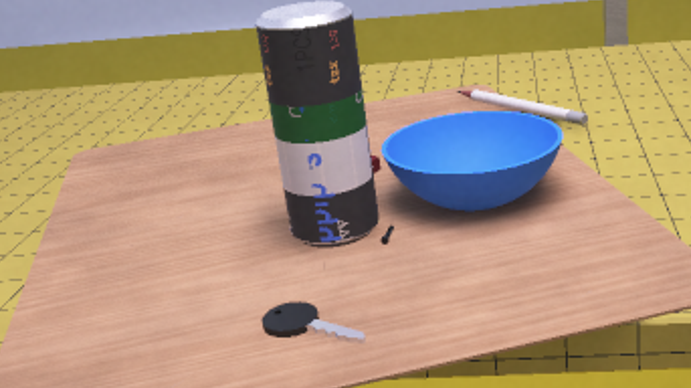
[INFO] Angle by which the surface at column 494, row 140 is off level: 56°
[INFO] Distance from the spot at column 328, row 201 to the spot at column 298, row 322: 8.8 cm
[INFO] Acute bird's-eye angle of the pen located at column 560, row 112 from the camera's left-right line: 54°
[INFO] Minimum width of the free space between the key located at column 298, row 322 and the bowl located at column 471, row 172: 10.6 cm
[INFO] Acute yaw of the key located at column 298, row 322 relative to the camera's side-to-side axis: 22°
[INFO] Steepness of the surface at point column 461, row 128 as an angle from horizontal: 66°
